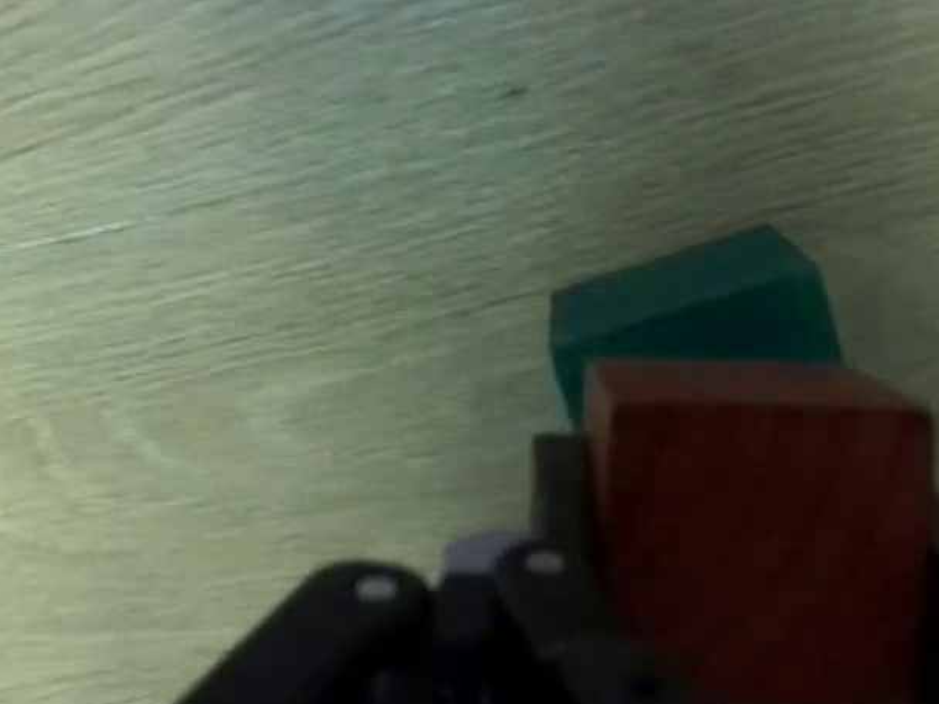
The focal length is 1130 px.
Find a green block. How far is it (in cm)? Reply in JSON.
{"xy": [689, 301], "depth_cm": 19.8}
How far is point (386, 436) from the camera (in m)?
0.263
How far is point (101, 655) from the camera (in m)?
0.286
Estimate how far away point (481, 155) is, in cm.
24.2
